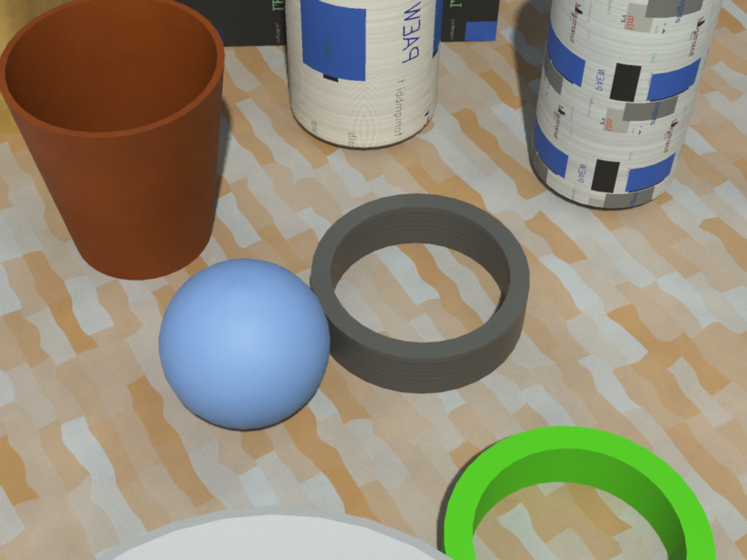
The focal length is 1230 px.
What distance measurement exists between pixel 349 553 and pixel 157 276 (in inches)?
8.33

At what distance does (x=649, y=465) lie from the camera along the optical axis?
18.02 inches

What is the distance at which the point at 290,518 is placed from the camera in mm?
363

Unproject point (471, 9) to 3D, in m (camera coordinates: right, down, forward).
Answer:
(0.051, -0.141, 0.641)

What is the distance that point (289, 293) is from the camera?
462mm

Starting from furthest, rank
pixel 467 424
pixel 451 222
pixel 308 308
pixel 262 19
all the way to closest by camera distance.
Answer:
1. pixel 262 19
2. pixel 451 222
3. pixel 467 424
4. pixel 308 308

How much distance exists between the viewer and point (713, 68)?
0.645m

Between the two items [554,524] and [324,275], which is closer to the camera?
[554,524]

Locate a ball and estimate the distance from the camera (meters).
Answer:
[244,343], 0.448 meters

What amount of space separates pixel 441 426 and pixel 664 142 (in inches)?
6.48

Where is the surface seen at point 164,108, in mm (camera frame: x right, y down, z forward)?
(-94, -77, 553)

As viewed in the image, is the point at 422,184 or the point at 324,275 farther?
the point at 422,184

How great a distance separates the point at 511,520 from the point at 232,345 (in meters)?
0.126

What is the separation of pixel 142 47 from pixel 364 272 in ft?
0.453

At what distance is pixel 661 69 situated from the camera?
50.8 cm

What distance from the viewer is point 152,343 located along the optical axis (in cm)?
52.3

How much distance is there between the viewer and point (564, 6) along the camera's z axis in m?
0.510

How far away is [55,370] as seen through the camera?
1.682 feet
